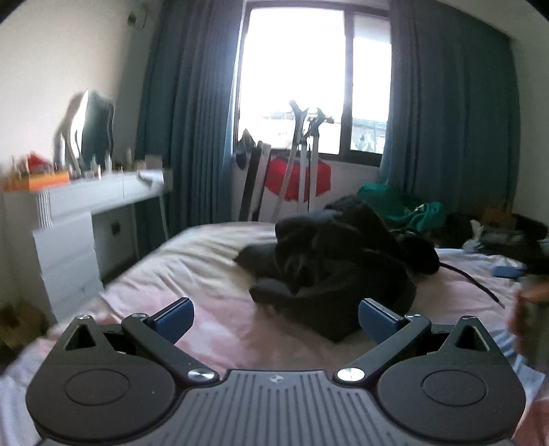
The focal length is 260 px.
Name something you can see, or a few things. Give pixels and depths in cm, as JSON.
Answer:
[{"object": "pale pink bed sheet", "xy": [192, 271], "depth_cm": 44.7}, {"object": "crumpled black garment", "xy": [340, 261], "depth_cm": 40.7}, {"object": "white dresser", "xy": [69, 226], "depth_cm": 86.6}, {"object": "black drawstring", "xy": [476, 282], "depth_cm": 44.7}, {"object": "tripod", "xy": [302, 154], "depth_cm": 122.6}]

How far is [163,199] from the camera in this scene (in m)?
1.823

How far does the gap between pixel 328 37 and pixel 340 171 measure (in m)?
1.174

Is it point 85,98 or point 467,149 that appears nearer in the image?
point 85,98

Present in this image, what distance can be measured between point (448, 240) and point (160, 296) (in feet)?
4.677

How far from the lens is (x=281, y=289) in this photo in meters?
0.391

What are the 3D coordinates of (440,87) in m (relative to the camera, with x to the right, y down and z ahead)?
(1.164, -1.113, 1.329)

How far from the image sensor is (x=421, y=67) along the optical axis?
1318 millimetres

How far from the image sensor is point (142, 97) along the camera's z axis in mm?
1677

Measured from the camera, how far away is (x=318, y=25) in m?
1.544

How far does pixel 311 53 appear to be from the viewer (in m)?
1.639

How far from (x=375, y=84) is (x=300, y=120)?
0.934 m

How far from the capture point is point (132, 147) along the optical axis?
5.725 ft

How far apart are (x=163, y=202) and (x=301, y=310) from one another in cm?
178.3

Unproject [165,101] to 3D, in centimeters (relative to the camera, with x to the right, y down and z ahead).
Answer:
(-91.5, -112.5, 169.3)

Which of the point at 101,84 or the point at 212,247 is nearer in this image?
the point at 212,247

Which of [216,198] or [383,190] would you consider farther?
[216,198]

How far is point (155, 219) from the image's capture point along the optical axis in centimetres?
188.3
